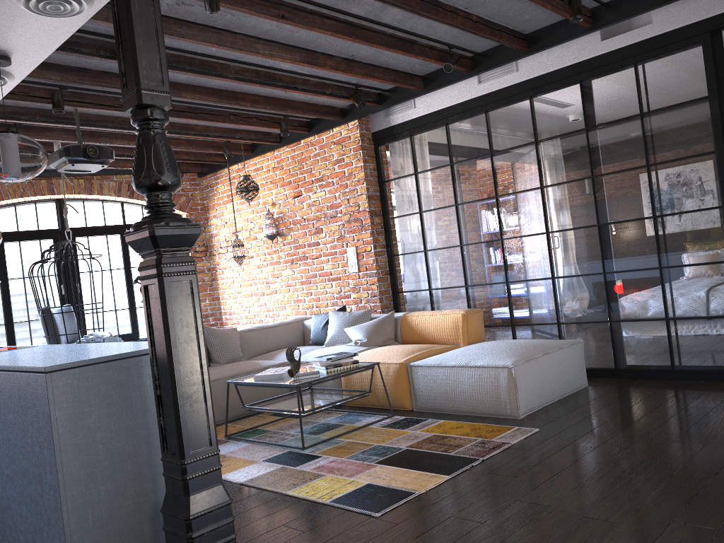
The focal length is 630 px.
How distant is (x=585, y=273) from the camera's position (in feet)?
16.2

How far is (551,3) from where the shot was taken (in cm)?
405

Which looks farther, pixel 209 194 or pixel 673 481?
pixel 209 194

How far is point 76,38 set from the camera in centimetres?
390

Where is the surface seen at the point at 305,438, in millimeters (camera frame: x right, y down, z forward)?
(-367, 1066, 4098)

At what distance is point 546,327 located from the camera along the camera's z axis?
522 centimetres

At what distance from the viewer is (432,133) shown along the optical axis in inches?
231

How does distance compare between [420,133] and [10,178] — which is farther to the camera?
[420,133]

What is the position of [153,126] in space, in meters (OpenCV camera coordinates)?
(-0.72, -0.51, 2.17)

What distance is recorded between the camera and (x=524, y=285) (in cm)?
533

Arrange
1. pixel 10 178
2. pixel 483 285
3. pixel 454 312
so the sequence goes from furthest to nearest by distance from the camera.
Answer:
pixel 483 285
pixel 454 312
pixel 10 178

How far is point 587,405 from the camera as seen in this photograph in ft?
13.5

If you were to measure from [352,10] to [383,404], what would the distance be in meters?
2.78

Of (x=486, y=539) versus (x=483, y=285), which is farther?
(x=483, y=285)

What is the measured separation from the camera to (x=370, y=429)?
13.6 ft

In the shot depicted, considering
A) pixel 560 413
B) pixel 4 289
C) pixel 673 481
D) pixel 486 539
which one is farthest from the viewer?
pixel 4 289

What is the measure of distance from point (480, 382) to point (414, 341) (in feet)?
4.54

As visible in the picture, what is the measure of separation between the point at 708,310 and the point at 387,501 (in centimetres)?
289

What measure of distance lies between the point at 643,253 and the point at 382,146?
9.02 feet

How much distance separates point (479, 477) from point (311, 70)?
11.5 ft

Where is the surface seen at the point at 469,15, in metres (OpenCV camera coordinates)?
(0.74, -1.79, 4.30)

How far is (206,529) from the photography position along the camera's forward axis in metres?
2.12

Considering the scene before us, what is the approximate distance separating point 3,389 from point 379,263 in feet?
13.7
